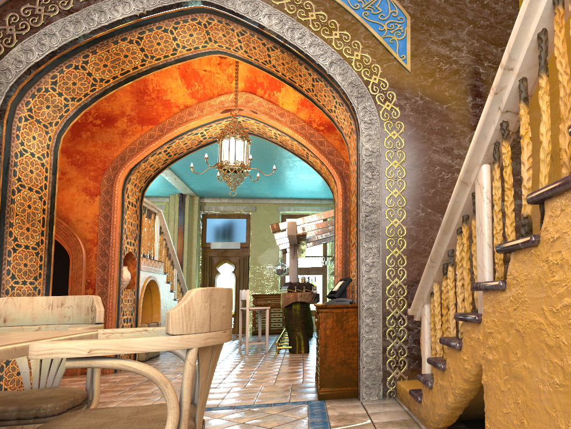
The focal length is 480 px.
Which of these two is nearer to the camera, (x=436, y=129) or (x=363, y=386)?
(x=363, y=386)

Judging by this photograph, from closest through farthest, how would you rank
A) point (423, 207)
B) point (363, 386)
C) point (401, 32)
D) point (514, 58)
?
1. point (514, 58)
2. point (363, 386)
3. point (423, 207)
4. point (401, 32)

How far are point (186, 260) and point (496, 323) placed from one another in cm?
1417

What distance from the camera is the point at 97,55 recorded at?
6.19m

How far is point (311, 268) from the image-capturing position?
647 inches

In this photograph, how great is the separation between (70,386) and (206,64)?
5.27 m

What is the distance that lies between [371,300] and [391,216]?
98cm

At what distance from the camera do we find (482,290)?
8.35ft

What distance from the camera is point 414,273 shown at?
17.5 feet

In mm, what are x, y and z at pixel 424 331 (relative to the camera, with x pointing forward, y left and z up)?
(4155, -1238, -1051)

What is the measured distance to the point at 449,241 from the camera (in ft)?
11.3

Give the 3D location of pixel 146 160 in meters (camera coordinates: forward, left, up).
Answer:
(9.25, 2.34, 0.91)

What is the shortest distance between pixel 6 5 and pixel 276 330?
11401mm

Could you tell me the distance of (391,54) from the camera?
18.9 feet

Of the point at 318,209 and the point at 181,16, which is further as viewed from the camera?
the point at 318,209

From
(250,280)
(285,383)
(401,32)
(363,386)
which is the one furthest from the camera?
(250,280)

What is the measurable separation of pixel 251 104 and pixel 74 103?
3.00 m

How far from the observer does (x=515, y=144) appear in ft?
18.2

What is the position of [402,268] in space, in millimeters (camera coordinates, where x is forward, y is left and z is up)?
(5335, -1311, -606)

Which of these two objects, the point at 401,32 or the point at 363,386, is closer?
the point at 363,386

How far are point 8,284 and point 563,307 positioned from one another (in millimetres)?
5586

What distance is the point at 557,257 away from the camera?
5.88ft

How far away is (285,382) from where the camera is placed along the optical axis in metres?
6.50
